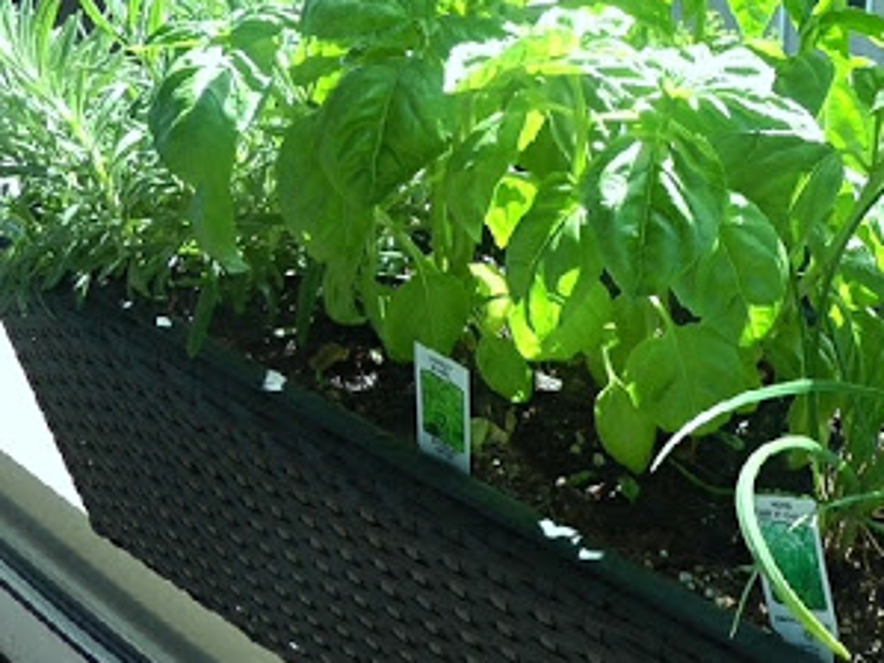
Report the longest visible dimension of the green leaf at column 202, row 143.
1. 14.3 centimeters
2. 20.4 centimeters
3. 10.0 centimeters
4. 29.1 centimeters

3.

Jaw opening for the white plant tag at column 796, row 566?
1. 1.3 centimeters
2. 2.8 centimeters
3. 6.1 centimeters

2.

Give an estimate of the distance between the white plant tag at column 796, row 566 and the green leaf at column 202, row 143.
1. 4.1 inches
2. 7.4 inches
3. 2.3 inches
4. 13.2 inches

4.

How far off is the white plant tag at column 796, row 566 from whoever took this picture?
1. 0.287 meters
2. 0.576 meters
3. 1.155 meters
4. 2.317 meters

3.

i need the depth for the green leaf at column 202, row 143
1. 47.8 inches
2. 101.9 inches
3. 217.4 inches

1.

